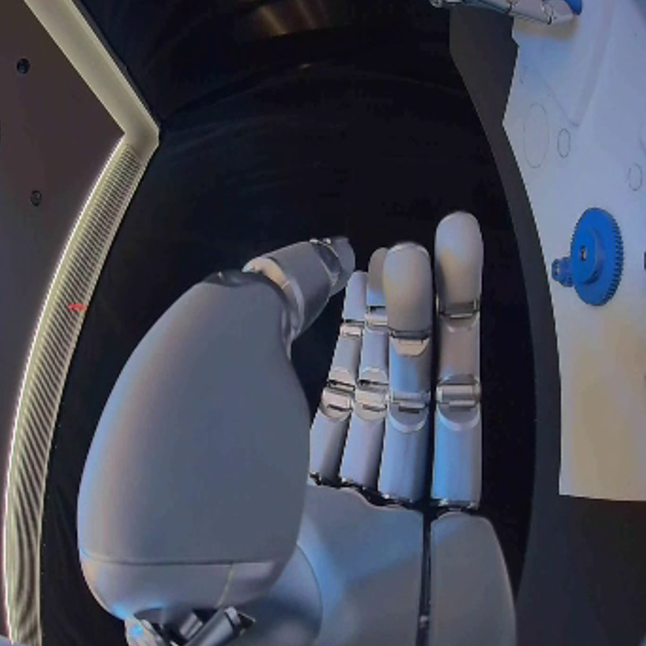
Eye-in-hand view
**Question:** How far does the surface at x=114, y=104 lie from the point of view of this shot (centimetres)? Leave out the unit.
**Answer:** 129

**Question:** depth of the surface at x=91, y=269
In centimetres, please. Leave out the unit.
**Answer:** 129

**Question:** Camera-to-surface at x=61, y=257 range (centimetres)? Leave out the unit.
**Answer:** 111

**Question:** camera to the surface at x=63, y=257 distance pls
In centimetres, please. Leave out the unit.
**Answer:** 112

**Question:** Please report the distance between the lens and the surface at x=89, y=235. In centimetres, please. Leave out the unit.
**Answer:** 127

